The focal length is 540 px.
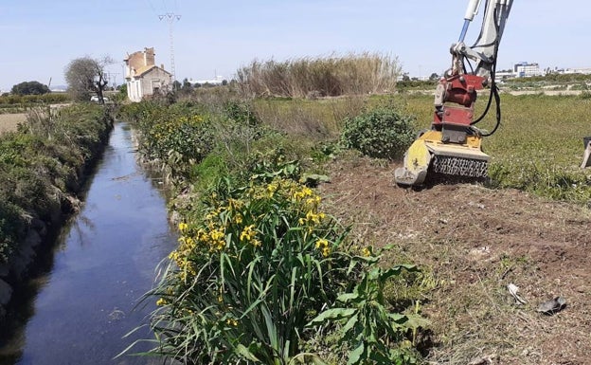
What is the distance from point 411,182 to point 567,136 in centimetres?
798

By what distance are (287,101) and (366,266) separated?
19.1 meters

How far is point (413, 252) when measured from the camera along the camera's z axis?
475 centimetres

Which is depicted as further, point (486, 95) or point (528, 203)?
point (486, 95)

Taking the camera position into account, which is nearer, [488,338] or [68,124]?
[488,338]

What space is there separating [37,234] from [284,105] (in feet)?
29.9

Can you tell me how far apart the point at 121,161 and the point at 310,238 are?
17.4 metres

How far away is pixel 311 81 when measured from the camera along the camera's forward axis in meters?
29.5

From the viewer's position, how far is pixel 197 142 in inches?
474

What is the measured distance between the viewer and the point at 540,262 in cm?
411

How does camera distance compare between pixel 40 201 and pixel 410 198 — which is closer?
pixel 410 198

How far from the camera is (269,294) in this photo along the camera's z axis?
166 inches

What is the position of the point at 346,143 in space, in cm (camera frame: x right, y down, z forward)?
(86, -66, 913)

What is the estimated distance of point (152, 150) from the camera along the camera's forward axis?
15656 mm

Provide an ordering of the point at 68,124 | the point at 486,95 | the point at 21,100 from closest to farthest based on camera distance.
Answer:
the point at 68,124 < the point at 486,95 < the point at 21,100

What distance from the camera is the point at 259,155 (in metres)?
8.45

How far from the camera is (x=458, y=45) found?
6305mm

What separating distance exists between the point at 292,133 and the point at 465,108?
19.7ft

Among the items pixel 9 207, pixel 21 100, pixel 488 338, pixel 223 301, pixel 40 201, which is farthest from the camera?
pixel 21 100

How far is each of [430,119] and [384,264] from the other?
11.6m

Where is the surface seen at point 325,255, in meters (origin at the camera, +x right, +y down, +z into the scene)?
(0.24, 0.58, 4.26)

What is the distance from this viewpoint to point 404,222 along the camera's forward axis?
17.9ft

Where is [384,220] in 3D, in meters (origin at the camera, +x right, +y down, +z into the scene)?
(0.93, 0.40, 5.62)
